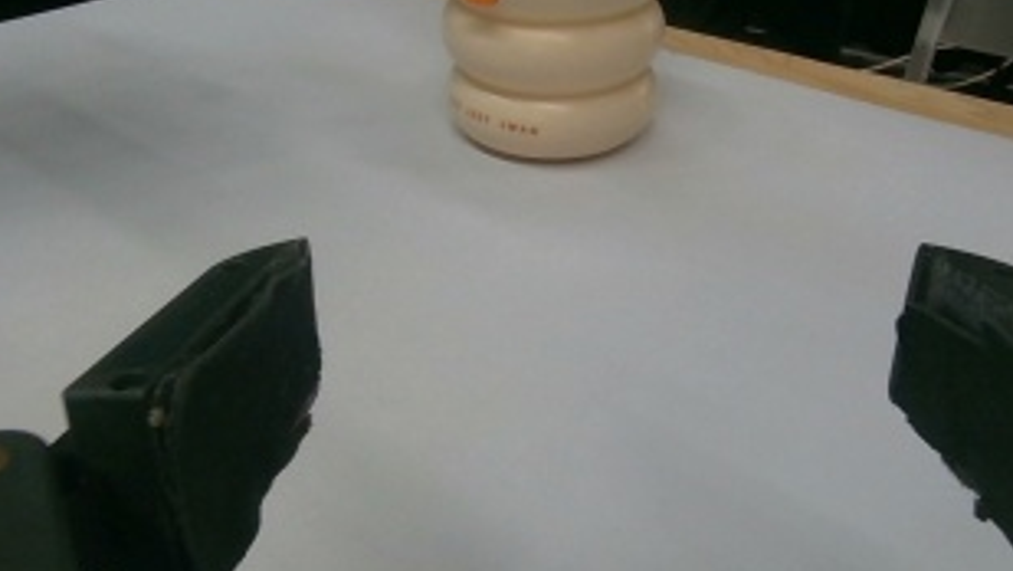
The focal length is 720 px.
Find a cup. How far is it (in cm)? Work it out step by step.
Pixel: (555, 31)
Edge pixels: (444, 29), (663, 29)
Span in the image = 663 - 444 = 219 px
True span ~ 9.7 cm
Depth = focal length * true span / span in the image = 720 * 9.7 / 219 = 31.9 cm
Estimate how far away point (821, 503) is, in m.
0.19
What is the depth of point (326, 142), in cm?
34.7
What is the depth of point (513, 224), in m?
0.29
